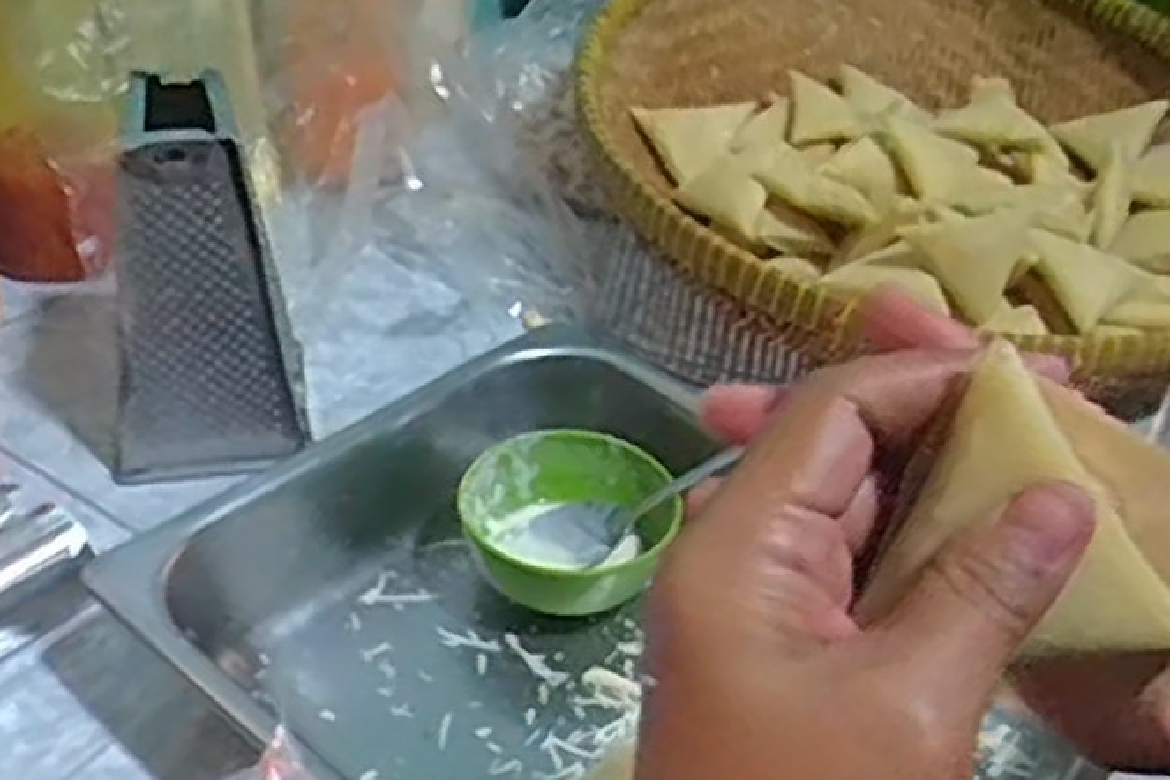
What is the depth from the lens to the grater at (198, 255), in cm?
57.0
